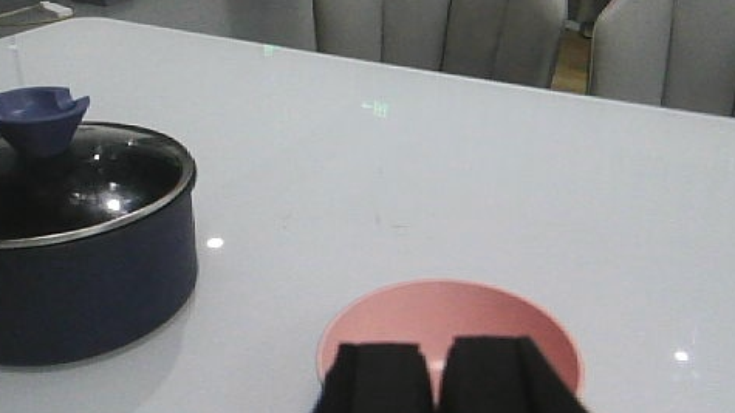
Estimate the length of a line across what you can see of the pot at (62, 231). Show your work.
Real size ~ 16.8 cm
Opposite edges: (62, 88), (62, 361)
Size in pixels = 361 - 88 = 273 px
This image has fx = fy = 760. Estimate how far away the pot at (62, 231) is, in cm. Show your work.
Depth = focal length * real size / size in pixels = 760 * 16.8 / 273 = 46.8 cm
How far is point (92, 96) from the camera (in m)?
0.86
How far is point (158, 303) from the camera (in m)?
0.48
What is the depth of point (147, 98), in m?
0.86
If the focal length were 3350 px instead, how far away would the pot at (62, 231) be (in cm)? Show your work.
Depth = focal length * real size / size in pixels = 3350 * 16.8 / 273 = 206.2 cm
